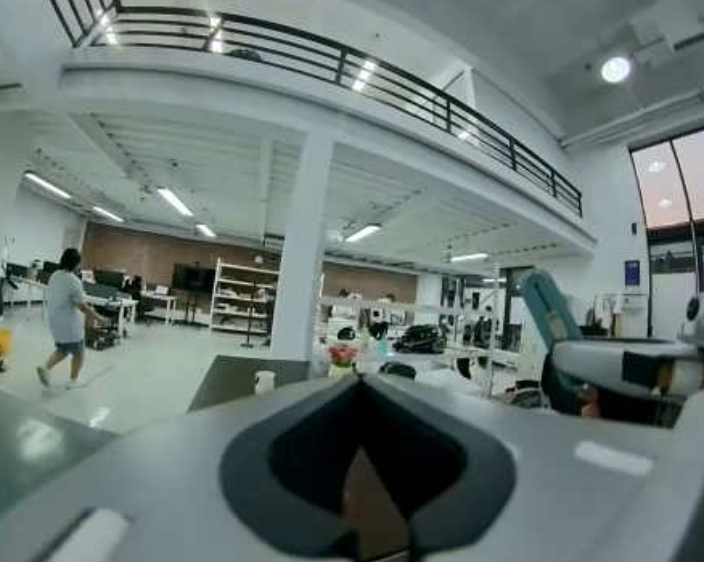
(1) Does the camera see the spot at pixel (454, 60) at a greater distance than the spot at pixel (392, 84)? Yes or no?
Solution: yes
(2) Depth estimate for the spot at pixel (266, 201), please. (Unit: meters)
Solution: 3.22 metres
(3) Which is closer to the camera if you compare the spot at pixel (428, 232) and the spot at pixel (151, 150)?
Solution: the spot at pixel (151, 150)
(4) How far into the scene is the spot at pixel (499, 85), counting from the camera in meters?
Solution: 2.87 metres
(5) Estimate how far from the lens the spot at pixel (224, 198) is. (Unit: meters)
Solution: 3.78 metres
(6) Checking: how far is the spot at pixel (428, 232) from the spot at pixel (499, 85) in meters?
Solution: 2.95 metres
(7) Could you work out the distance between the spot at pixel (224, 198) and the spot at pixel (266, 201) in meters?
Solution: 1.18 metres
